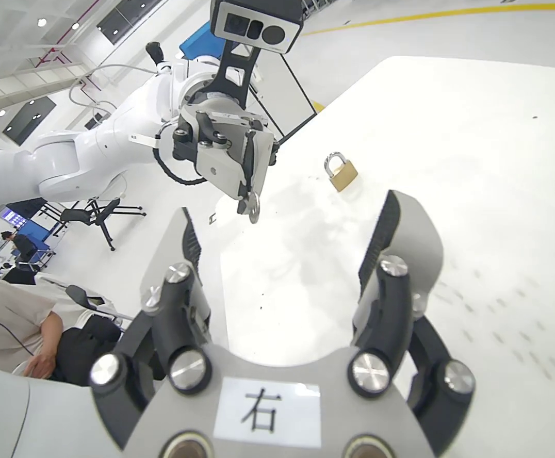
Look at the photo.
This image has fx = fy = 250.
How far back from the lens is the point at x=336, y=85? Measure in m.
~2.310 m
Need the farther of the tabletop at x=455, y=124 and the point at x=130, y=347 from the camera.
the tabletop at x=455, y=124
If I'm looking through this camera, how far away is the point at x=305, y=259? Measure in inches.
~14.2 in
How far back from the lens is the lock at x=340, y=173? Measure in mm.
~380 mm
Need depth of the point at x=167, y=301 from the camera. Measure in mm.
~80 mm
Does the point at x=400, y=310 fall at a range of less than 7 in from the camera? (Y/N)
Y
